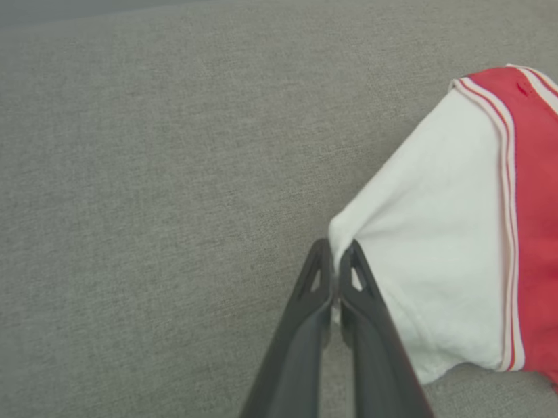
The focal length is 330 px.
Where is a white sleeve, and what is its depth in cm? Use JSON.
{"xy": [423, 220], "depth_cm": 14.3}
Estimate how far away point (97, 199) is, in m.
0.20
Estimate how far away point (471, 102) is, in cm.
15.6
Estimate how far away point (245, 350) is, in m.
0.18
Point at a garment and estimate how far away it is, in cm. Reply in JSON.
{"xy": [487, 217], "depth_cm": 16.4}
